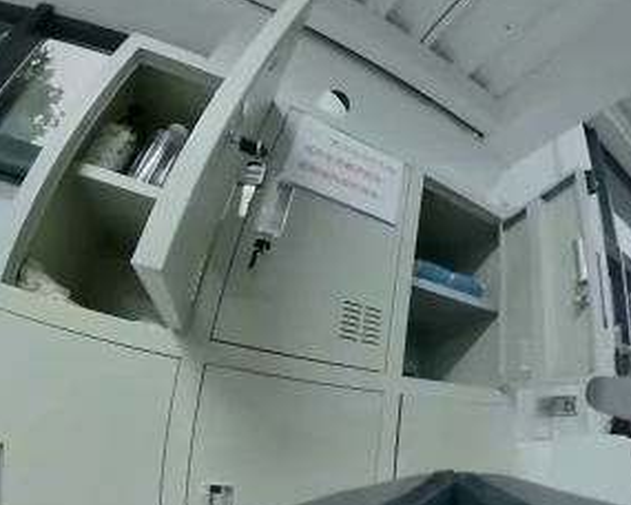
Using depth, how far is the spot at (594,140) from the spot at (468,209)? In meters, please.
around 3.828 m
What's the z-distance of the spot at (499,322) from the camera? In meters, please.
around 0.675 m
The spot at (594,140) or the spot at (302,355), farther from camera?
the spot at (594,140)
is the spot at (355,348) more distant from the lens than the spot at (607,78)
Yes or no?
no
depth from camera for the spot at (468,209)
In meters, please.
around 0.733 m
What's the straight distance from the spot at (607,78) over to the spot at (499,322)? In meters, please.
around 1.177 m
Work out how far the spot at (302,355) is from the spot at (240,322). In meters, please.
around 0.097 m
